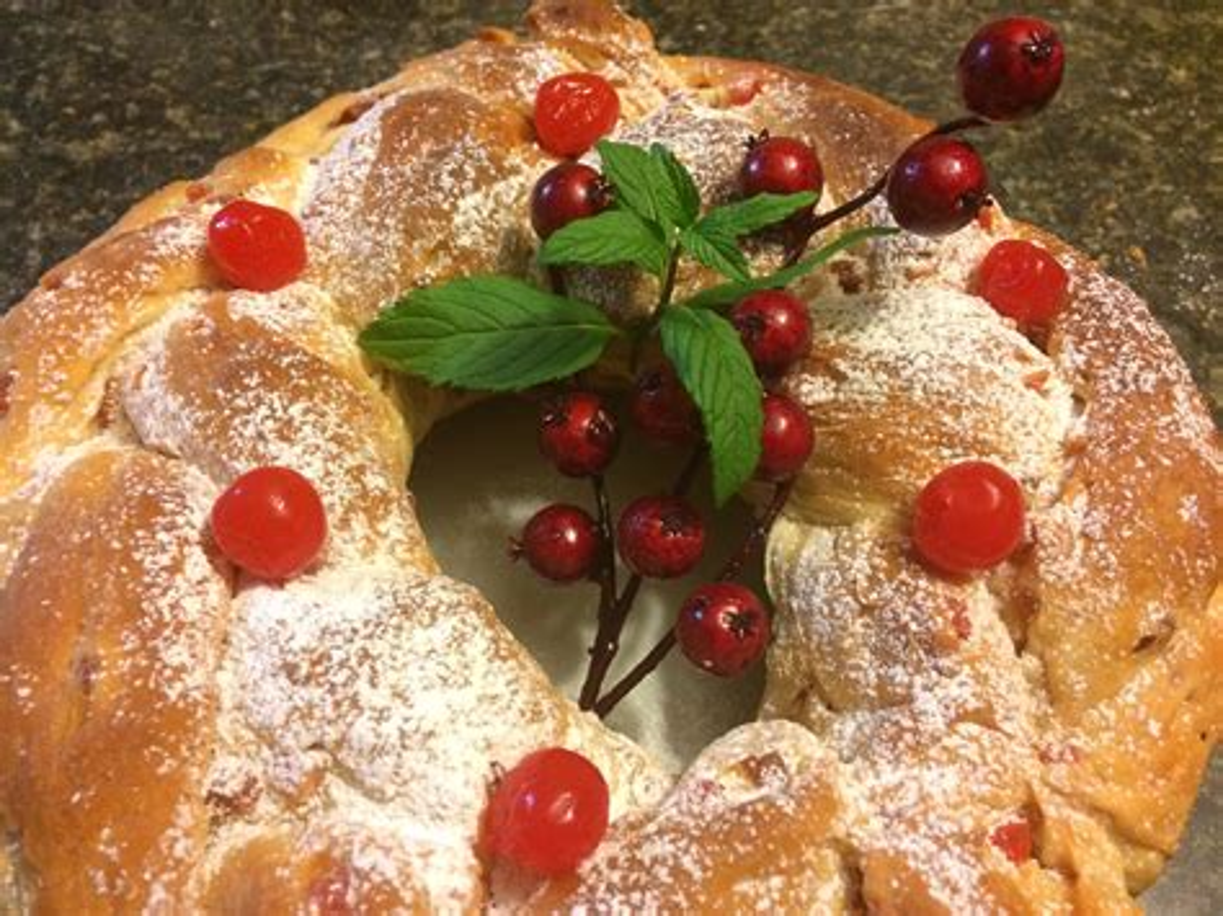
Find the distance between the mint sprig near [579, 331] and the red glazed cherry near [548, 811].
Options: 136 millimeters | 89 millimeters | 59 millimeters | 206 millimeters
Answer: 89 millimeters
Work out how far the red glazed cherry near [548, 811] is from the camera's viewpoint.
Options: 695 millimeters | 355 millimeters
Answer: 355 millimeters
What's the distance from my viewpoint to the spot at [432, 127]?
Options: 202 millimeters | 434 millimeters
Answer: 434 millimeters
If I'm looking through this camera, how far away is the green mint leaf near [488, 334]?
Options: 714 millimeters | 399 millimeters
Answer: 399 millimeters
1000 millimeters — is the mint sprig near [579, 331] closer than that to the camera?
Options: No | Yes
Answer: Yes
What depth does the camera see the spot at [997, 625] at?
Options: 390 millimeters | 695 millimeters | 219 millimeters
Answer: 390 millimeters
